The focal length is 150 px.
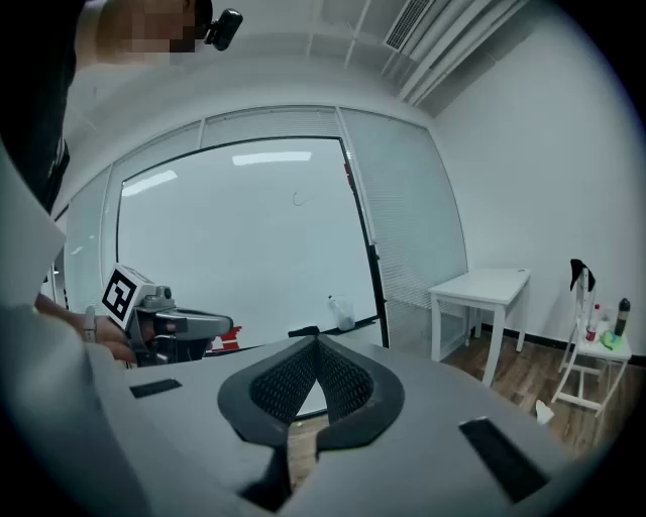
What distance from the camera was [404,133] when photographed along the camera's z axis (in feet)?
3.82

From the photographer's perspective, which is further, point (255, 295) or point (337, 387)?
point (255, 295)

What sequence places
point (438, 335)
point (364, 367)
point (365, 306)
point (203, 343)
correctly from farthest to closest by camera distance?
point (438, 335) → point (365, 306) → point (203, 343) → point (364, 367)

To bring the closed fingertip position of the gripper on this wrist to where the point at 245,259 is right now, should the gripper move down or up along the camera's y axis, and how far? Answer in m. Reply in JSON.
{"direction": "up", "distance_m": 0.052}

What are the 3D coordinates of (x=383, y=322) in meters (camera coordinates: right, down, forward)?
(0.278, 0.295, 0.647)

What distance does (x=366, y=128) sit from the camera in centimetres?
105.1

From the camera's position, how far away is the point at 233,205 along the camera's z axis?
52.9cm

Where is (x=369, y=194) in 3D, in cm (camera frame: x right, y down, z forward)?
(33.1, -45.3, 99.9)

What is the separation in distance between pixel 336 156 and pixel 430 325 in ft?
4.69

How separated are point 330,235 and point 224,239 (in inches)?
16.36

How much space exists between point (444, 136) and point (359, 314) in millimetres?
2128

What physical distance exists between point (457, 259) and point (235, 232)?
178.8 cm

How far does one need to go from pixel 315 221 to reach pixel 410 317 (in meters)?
1.01

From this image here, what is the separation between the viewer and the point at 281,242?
56.9 centimetres

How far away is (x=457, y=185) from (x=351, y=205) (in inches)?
60.27

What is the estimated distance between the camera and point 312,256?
595mm

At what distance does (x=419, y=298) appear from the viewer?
3.470 ft

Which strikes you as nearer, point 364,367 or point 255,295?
point 364,367

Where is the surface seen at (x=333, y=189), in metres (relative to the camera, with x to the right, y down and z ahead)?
(0.048, -0.306, 0.636)

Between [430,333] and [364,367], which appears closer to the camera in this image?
[364,367]

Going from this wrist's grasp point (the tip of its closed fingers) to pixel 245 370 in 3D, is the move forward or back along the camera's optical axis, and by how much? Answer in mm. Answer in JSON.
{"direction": "back", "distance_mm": 49}

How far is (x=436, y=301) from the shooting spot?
101.0 centimetres

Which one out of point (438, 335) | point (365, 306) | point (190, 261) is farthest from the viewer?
point (438, 335)

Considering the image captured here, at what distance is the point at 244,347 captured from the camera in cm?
50.5

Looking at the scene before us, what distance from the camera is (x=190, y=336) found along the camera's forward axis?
5.65 inches

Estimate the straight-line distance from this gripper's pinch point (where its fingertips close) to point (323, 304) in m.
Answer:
0.51

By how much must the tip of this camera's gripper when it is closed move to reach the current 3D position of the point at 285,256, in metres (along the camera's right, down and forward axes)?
(-0.136, -0.060, 0.463)
